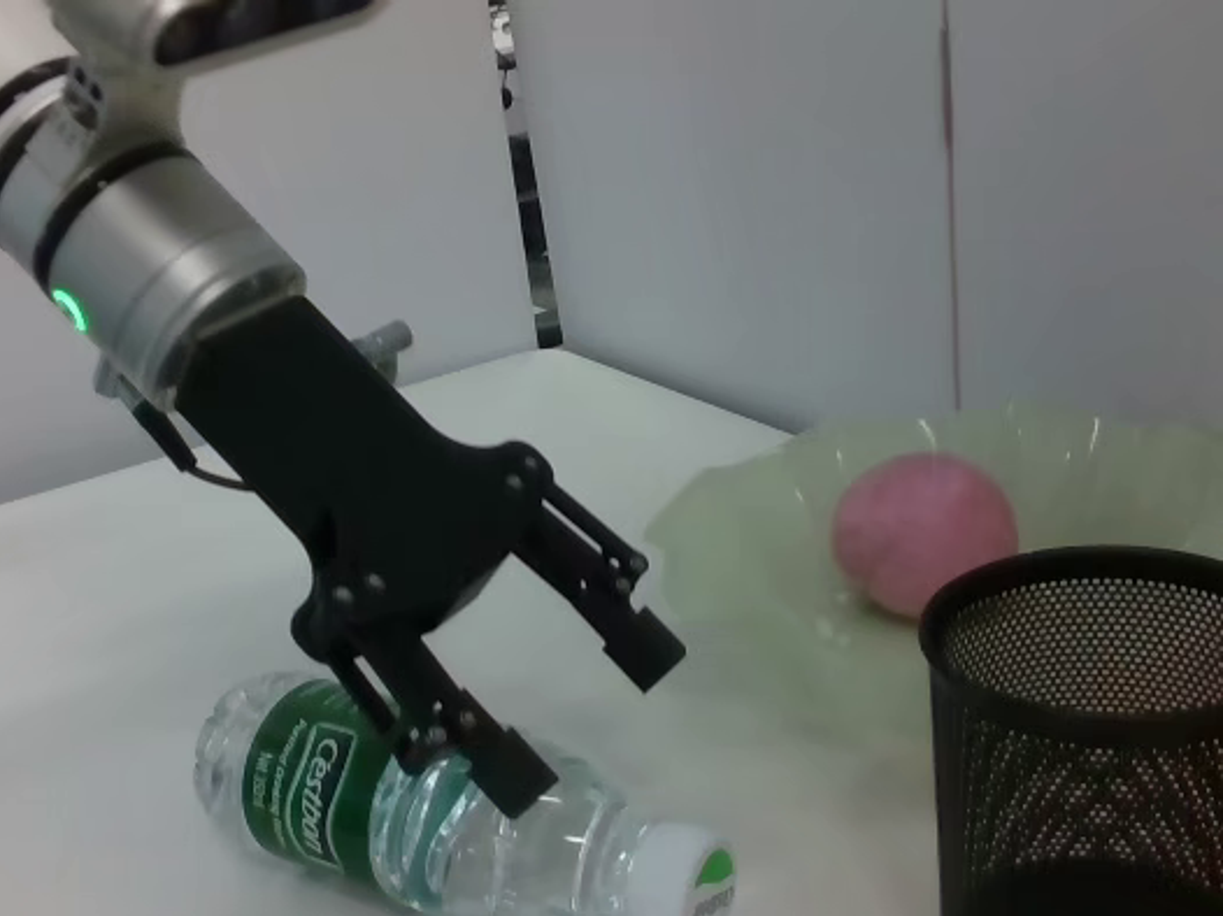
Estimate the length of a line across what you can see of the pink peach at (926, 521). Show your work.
Actual size ≈ 6.3 cm
Opposite edges: (847, 576), (991, 477)
Size in pixels = √((991 - 847)² + (576 - 477)²) = 175 px
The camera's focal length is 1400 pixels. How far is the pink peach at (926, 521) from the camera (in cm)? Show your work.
Distance from the camera = focal length · actual size / size in pixels = 1400 · 6.3 / 175 = 50.4 cm
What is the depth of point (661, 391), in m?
0.86
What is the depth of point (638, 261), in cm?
86.5
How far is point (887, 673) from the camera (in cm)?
51.7
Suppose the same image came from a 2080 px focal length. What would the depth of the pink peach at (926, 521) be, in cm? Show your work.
Distance from the camera = focal length · actual size / size in pixels = 2080 · 6.3 / 175 = 74.9 cm
